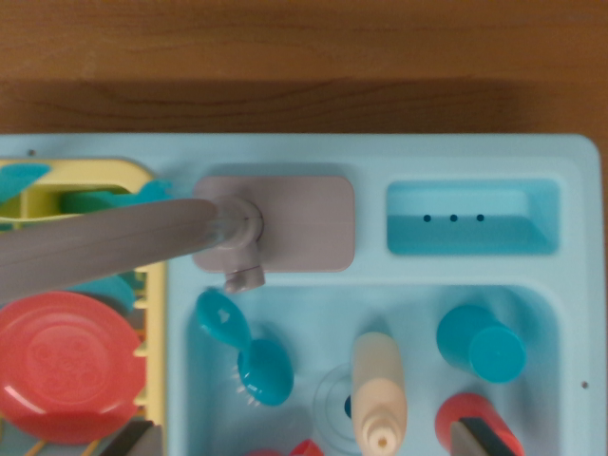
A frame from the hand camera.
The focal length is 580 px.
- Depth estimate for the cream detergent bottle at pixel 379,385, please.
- approx. 29.4 centimeters
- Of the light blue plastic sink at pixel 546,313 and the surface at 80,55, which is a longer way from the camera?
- the surface at 80,55
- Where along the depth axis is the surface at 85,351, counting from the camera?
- approx. 34.9 centimeters
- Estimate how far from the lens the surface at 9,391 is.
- approx. 35.0 centimeters
